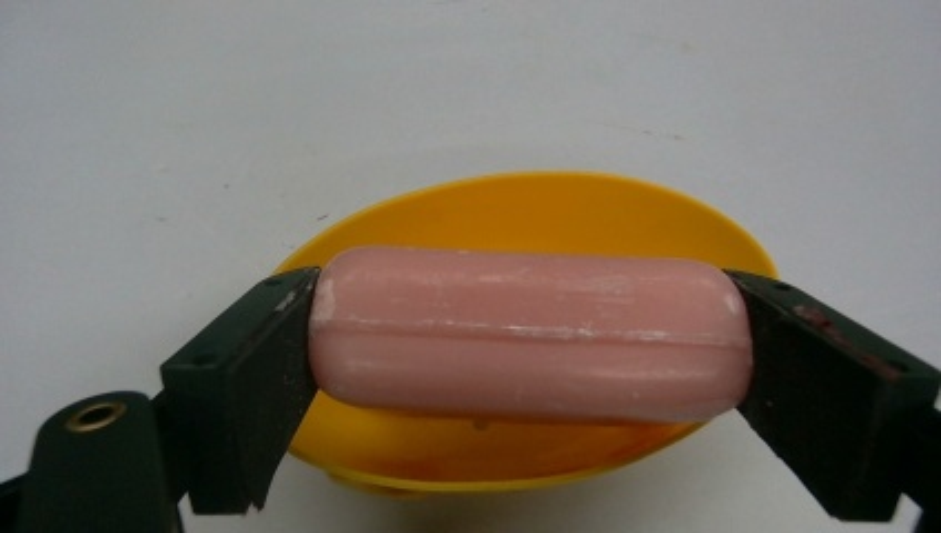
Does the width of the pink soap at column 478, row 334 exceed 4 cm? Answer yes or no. No
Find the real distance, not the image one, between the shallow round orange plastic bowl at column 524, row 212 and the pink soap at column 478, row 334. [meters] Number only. 0.066
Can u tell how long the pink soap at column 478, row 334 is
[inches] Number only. 2.8
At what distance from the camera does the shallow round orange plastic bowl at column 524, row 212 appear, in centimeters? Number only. 13.4
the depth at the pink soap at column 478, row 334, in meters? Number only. 0.075
